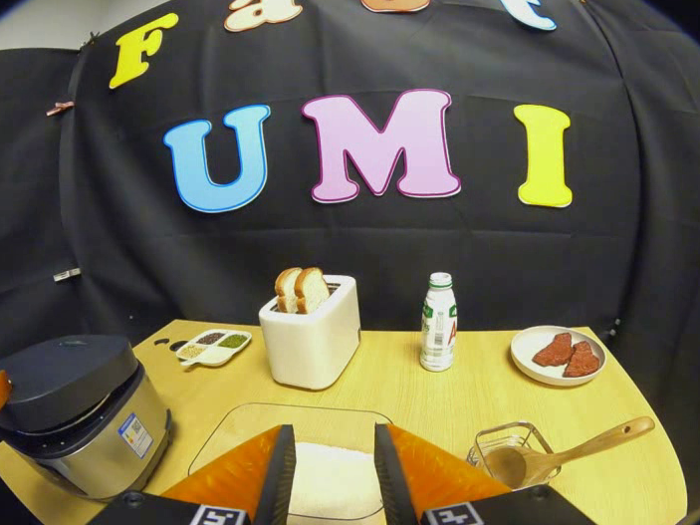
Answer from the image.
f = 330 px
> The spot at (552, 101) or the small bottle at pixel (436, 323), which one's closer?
the small bottle at pixel (436, 323)
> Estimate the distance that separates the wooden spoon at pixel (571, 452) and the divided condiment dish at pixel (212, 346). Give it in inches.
27.9 in
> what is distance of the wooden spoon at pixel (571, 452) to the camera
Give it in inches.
7.5 in
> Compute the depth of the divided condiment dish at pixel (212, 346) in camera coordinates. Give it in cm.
66.3 cm
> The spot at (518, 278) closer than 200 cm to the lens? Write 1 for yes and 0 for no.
1
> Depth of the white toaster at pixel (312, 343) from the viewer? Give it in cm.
49.8 cm
